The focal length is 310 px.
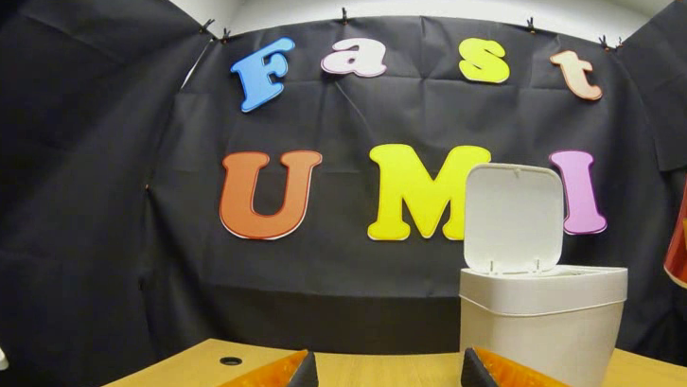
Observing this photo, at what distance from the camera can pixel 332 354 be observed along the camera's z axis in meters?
0.613

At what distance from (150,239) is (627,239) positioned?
139.8 centimetres

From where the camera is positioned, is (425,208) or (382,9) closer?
(425,208)

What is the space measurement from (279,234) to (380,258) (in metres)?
0.258

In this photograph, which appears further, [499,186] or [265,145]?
[265,145]

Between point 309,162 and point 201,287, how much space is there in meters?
0.472

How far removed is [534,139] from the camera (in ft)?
2.488

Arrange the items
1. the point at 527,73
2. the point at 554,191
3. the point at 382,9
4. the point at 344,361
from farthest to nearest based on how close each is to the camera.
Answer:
the point at 382,9 > the point at 527,73 > the point at 344,361 > the point at 554,191

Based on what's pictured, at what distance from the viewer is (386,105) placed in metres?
0.833

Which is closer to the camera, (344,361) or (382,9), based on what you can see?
(344,361)

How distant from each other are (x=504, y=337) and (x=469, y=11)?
1.331 m

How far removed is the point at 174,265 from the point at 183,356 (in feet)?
0.960

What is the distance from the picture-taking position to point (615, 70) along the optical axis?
77.1 centimetres

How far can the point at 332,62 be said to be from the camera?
90.3 centimetres

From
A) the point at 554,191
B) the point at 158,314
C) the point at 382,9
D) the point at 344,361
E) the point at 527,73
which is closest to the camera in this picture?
the point at 554,191

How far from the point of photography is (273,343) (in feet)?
2.115

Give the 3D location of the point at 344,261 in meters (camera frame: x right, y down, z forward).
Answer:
(0.001, 0.181, 0.695)

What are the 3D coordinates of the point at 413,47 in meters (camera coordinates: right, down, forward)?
(0.215, -0.573, 0.905)

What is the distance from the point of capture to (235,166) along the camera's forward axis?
2.642ft

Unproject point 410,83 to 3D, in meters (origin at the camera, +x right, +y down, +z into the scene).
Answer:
(0.190, -0.386, 0.855)

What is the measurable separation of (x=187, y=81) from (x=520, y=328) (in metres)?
1.153

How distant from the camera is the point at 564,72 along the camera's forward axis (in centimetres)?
80.6

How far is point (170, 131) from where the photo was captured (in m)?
0.825
